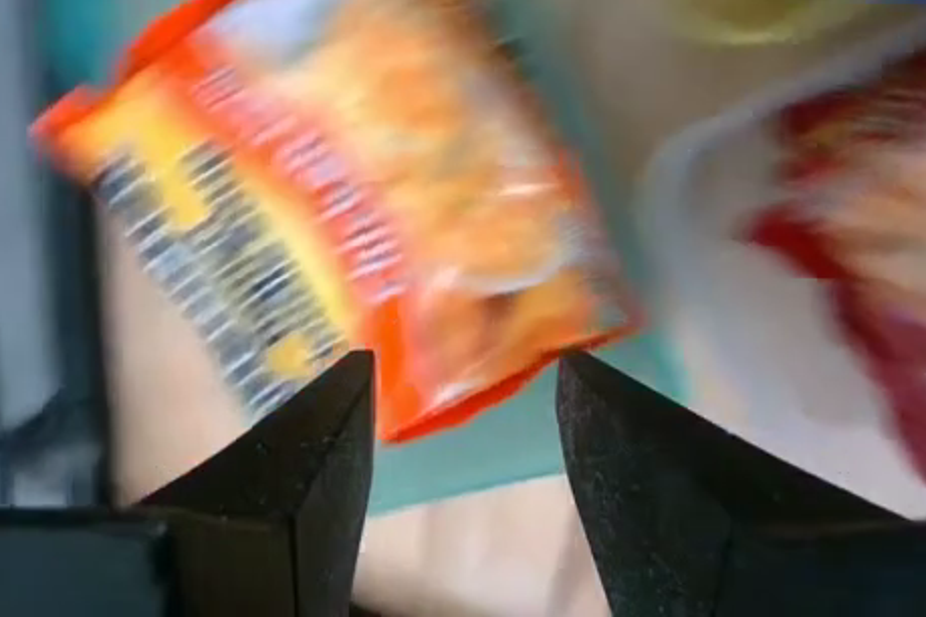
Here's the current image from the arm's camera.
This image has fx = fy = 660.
Prompt: Current distance from fingertips to the green container near (503,466)?
(a) 84 mm
(b) 603 mm
(c) 313 mm
(d) 162 mm
Response: (a) 84 mm

Prompt: Current distance from fingertips to the orange noodle packet near (337,194)?
(a) 17 mm
(b) 33 mm
(c) 66 mm
(d) 133 mm
Response: (c) 66 mm

